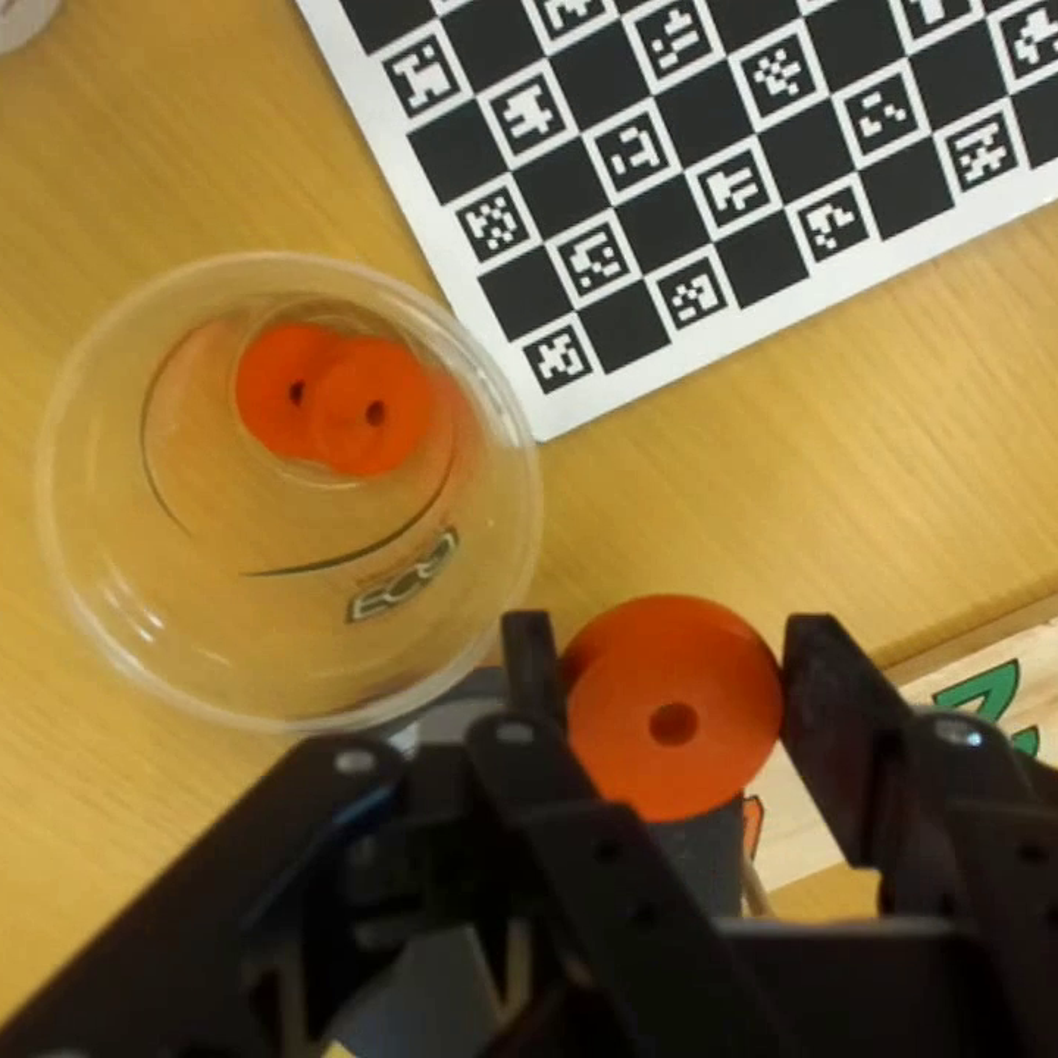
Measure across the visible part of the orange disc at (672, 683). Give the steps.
Actual size ≈ 3.7 cm
Edge pixels: (663, 593), (687, 818)
Apparent size = sqrt((687 - 663)^2 + (818 - 593)^2) = 226 px
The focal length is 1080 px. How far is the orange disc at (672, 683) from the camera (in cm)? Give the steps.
Distance from the camera = focal length * actual size / apparent size = 1080 * 3.7 / 226 = 17.7 cm
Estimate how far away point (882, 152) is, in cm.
27.8
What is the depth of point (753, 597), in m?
0.336
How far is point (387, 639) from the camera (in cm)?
23.6
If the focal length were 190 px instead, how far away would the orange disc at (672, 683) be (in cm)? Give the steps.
Distance from the camera = focal length * actual size / apparent size = 190 * 3.7 / 226 = 3.1 cm
